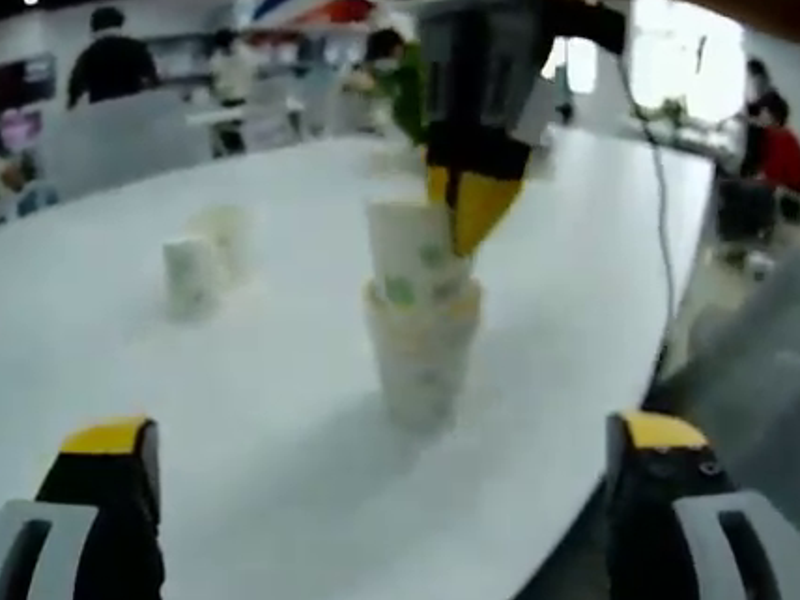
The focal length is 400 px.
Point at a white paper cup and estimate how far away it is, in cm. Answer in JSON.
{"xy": [419, 344], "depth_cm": 21.6}
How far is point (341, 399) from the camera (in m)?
0.29
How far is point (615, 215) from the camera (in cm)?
62.9
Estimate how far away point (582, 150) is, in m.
1.23
